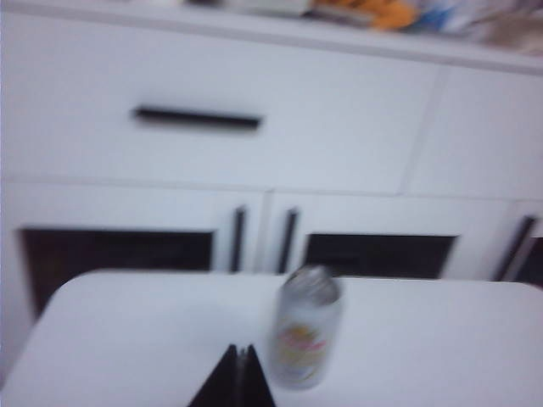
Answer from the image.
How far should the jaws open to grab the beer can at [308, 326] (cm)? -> About 6.0cm.
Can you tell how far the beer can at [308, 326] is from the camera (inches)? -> It's roughly 13.9in from the lens.
